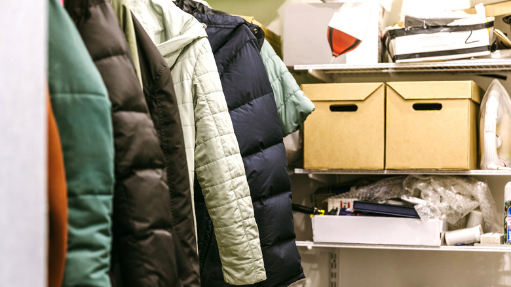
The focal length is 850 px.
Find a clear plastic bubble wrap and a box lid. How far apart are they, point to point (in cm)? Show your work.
Clear plastic bubble wrap: at (436, 196), depth ≈ 288.9 cm
Box lid: at (437, 90), depth ≈ 281.0 cm
Gap in the image plane ≈ 35.6 cm
Depth gap = 288.9 − 281.0 = 7.9 cm
Total distance = √(gap in the image plane² + depth gap²) = √(35.6² + 7.9²) = 36.5 cm
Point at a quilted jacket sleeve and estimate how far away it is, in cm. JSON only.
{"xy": [224, 177], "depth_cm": 211.3}
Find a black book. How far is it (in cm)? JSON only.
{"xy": [384, 209], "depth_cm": 284.8}
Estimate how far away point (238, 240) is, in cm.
213.9
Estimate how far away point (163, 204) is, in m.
1.728
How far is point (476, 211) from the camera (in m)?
2.904
